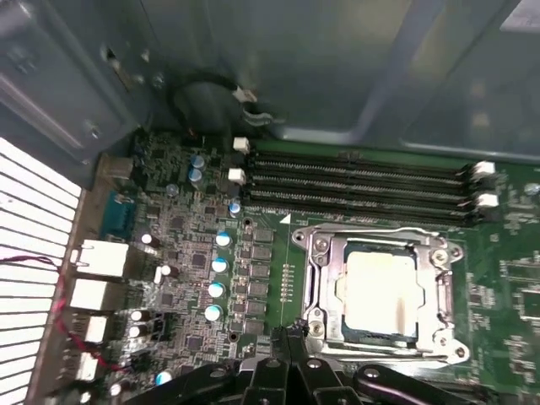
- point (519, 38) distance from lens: 5.0 in
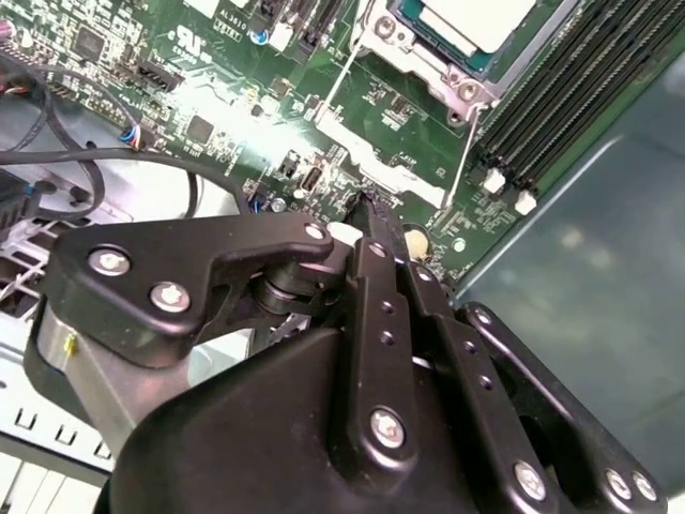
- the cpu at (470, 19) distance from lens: 6.9 in
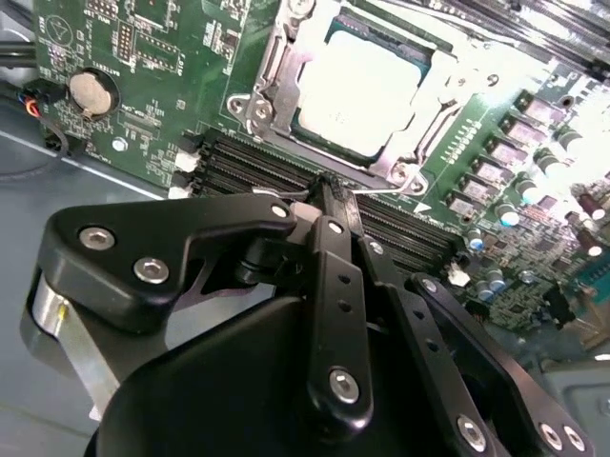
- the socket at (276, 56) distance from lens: 6.1 in
